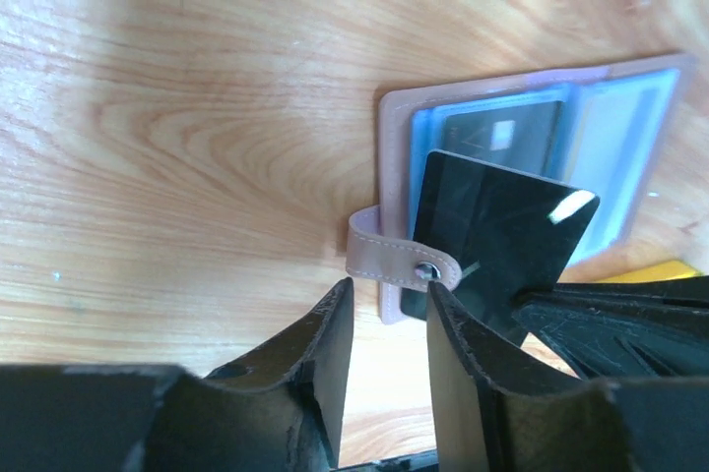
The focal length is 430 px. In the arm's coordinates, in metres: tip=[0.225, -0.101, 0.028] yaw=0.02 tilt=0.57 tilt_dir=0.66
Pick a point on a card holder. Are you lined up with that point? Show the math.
Card holder: pixel (390, 260)
Going straight down, the gripper lands at: (384, 282)
Offset right in the image ≈ 0.003 m
Offset up in the image ≈ 0.009 m
Image right, in the arm's axes = (cos(yaw), sin(yaw)) = (cos(0.02), sin(0.02)) = (1.000, 0.020)
Image up, in the arm's axes = (-sin(yaw), cos(yaw)) = (-0.020, 1.000)
Move = offset right × image right + offset up × image up = 0.003 × (1.000, 0.020) + 0.009 × (-0.020, 1.000) = (0.003, 0.009) m
Target = tip + move = (0.225, -0.101) + (0.003, 0.009) = (0.228, -0.092) m
Distance to move = √(0.003² + 0.009²) = 0.009 m
Lined up (within 0.02 m)? 0.009 < 0.02, so yes
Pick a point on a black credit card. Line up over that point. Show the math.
Black credit card: pixel (503, 216)
Going straight down, the gripper lands at: (384, 282)
Offset right in the image ≈ 0.039 m
Offset up in the image ≈ 0.024 m
Image right, in the arm's axes = (cos(yaw), sin(yaw)) = (cos(0.02), sin(0.02)) = (1.000, 0.020)
Image up, in the arm's axes = (-sin(yaw), cos(yaw)) = (-0.020, 1.000)
Move = offset right × image right + offset up × image up = 0.039 × (1.000, 0.020) + 0.024 × (-0.020, 1.000) = (0.039, 0.025) m
Target = tip + move = (0.225, -0.101) + (0.039, 0.025) = (0.264, -0.076) m
Distance to move = √(0.039² + 0.025²) = 0.046 m
Lined up before the move (within 0.02 m)? 0.046 ≥ 0.02, so no
